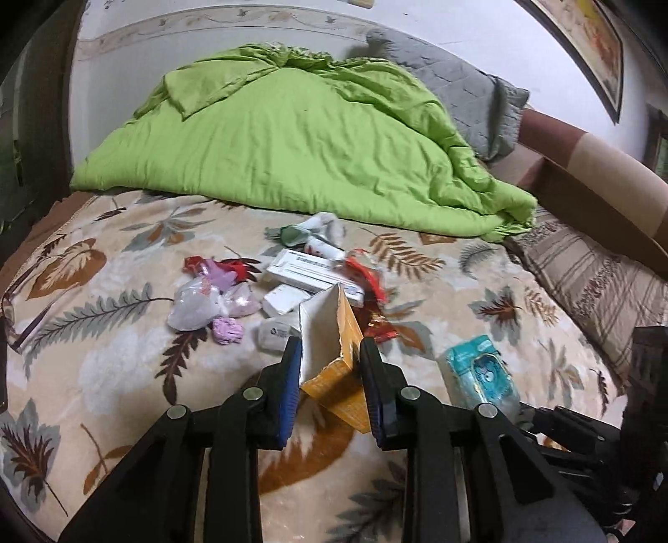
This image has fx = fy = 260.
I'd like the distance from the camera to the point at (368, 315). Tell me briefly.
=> The z-distance from the camera to the point at (368, 315) is 28.7 cm.
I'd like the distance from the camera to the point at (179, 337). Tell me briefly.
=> The z-distance from the camera to the point at (179, 337) is 22.9 cm.
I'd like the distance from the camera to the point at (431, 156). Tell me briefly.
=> The z-distance from the camera to the point at (431, 156) is 61.1 cm.
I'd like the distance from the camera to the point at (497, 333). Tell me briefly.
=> The z-distance from the camera to the point at (497, 333) is 34.2 cm.
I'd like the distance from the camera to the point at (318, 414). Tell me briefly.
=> The z-distance from the camera to the point at (318, 414) is 20.8 cm.
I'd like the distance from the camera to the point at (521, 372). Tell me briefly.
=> The z-distance from the camera to the point at (521, 372) is 28.0 cm.
